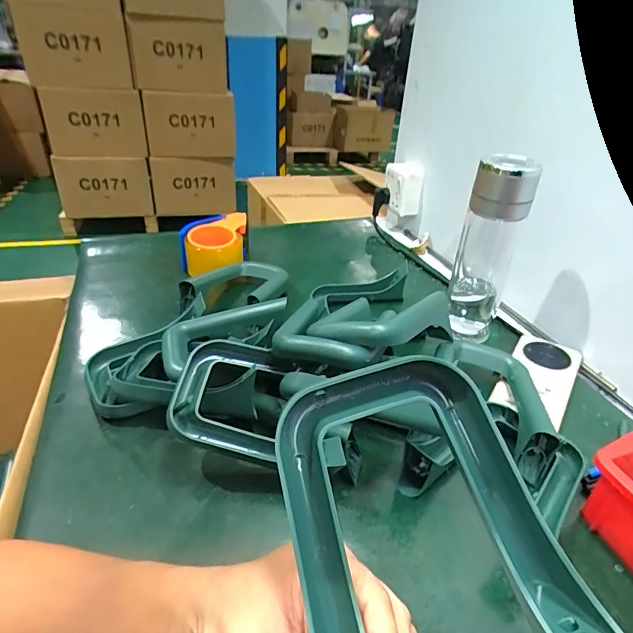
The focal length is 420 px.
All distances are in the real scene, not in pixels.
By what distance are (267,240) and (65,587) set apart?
2.300 feet

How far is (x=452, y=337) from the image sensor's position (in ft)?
1.674

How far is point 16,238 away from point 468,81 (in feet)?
7.678

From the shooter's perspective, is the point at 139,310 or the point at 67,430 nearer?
the point at 67,430

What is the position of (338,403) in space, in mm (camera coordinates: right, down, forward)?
(12, 49, 238)

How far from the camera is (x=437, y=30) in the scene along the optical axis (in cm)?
78.9

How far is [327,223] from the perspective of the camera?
3.076 feet

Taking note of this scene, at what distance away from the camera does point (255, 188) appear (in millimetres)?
1158

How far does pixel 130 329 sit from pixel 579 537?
57.1 cm

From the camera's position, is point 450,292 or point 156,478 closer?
point 156,478

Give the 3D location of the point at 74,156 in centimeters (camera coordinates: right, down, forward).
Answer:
(-118.7, -78.4, 207.5)

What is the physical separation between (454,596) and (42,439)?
0.405 m

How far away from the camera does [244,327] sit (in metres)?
0.542

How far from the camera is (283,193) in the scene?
3.728 feet

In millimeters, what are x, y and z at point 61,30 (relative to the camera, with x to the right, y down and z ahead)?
(-1053, -1181, 1743)

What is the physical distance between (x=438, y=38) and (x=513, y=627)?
0.910 metres

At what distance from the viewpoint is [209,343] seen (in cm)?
42.7

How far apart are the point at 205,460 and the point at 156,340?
0.174 metres

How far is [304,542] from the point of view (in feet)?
0.703

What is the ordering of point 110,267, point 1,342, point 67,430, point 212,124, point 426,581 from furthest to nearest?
point 212,124
point 110,267
point 1,342
point 67,430
point 426,581

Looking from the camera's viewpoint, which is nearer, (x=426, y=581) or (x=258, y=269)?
(x=426, y=581)

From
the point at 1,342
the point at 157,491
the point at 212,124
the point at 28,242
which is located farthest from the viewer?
the point at 212,124

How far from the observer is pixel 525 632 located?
0.978ft
